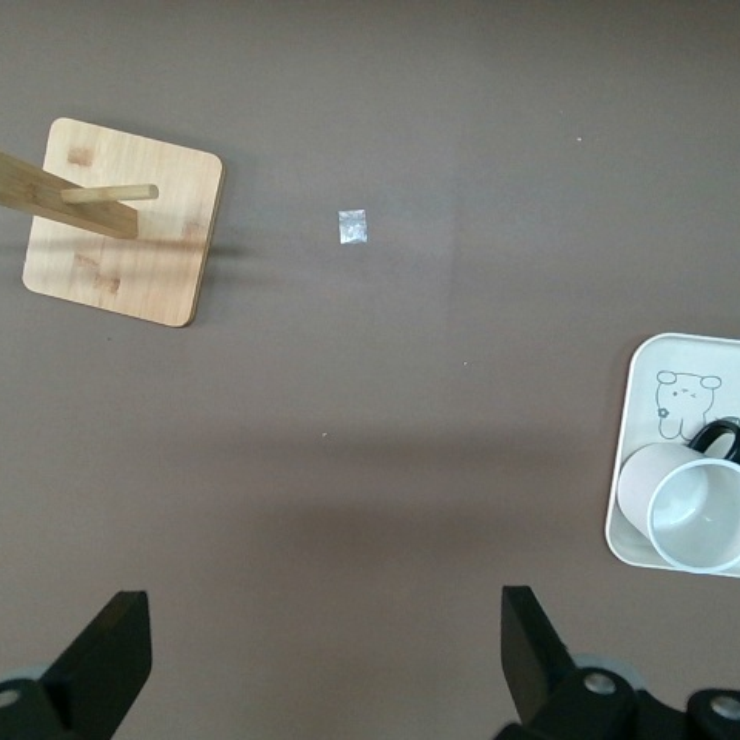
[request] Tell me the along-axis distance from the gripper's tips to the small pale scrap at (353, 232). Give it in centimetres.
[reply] 39.4 cm
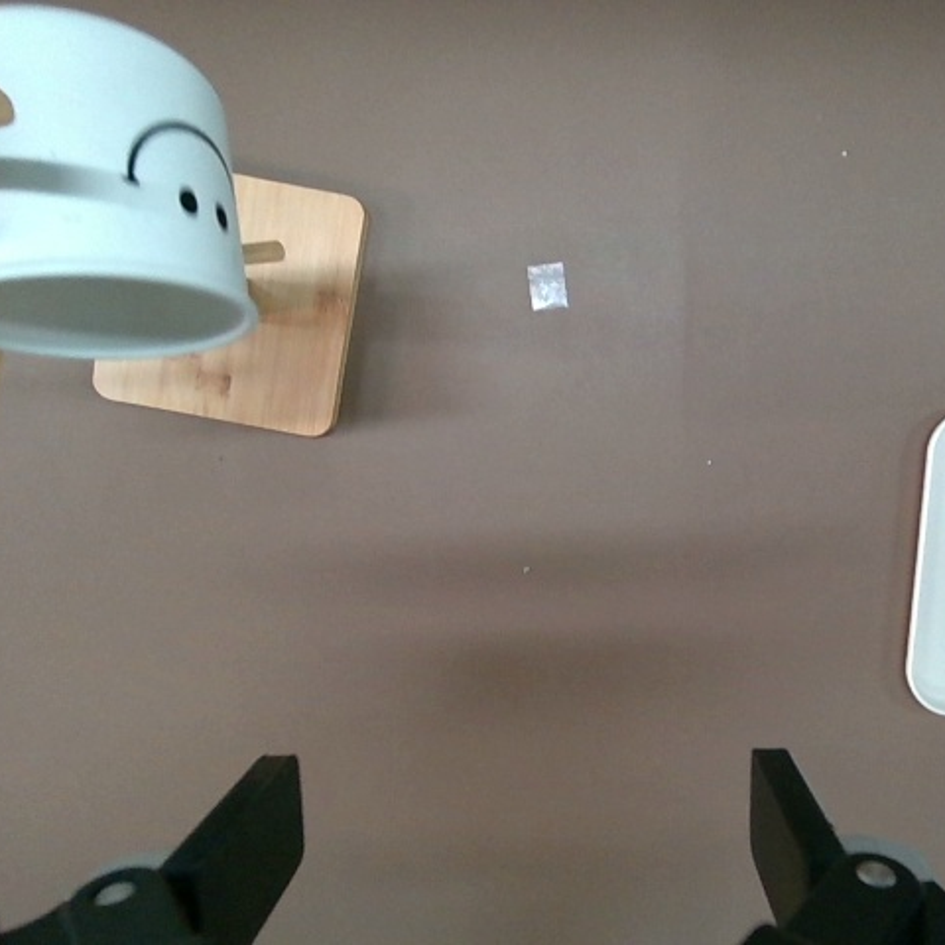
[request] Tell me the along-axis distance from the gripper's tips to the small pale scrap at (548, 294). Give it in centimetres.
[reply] 36.2 cm
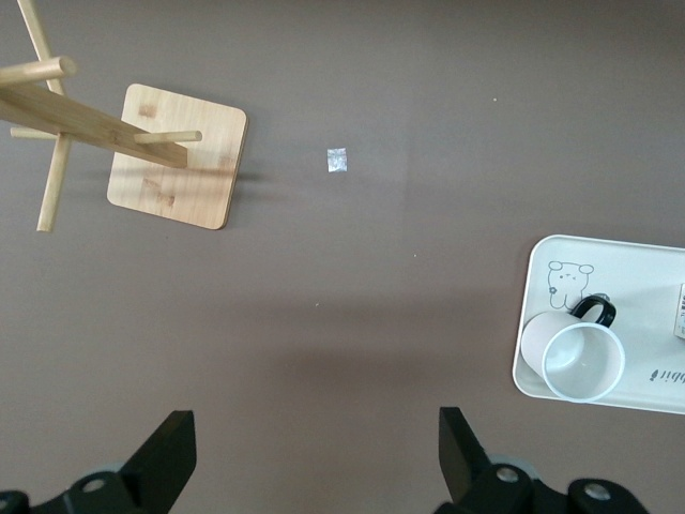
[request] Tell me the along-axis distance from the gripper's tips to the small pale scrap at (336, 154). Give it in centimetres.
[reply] 39.2 cm
